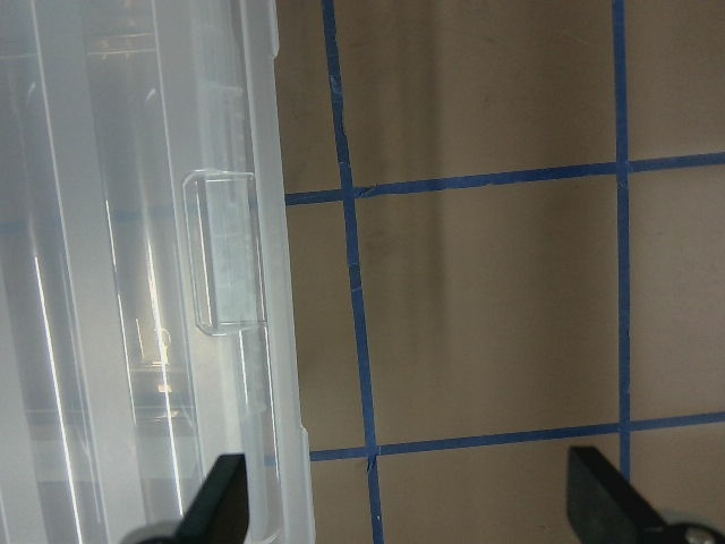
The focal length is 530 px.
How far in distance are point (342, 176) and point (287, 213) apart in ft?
0.189

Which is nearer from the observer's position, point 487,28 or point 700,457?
point 487,28

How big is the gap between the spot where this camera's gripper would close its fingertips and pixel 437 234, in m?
0.316

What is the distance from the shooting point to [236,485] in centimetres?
13.4

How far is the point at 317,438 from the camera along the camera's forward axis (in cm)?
48.6

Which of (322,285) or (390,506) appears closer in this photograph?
(322,285)

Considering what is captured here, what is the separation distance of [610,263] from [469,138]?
0.167m

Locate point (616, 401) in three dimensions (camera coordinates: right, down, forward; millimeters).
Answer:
(233, 120, 486)

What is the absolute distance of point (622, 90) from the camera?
0.442 m

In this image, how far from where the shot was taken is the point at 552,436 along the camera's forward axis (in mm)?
491

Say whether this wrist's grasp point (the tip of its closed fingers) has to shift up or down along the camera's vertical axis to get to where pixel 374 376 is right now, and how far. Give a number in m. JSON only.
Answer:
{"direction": "down", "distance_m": 0.038}

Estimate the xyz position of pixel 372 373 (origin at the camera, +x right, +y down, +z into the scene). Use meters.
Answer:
(0.007, 0.092, 0.478)

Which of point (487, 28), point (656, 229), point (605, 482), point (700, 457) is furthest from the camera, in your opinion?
point (700, 457)

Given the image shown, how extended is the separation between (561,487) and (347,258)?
29.8cm

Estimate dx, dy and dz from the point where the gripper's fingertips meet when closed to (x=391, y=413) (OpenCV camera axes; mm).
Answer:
(13, 72, 324)

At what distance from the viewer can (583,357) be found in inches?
18.86

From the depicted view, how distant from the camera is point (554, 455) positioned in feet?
1.621

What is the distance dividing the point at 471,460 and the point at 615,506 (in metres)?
0.400

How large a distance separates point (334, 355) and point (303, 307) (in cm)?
5.2

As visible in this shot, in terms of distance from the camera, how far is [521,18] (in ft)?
1.415

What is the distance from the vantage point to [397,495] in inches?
19.60

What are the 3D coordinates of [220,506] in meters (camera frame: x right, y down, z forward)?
(-0.033, 0.053, 0.120)

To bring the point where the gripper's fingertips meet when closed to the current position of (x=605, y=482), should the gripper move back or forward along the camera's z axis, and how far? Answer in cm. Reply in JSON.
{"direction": "back", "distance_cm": 3.7}

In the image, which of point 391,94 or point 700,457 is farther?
point 700,457

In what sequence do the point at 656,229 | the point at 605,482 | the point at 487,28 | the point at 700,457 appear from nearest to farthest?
1. the point at 605,482
2. the point at 487,28
3. the point at 656,229
4. the point at 700,457

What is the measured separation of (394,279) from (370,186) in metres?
0.084

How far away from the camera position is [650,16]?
0.432 metres
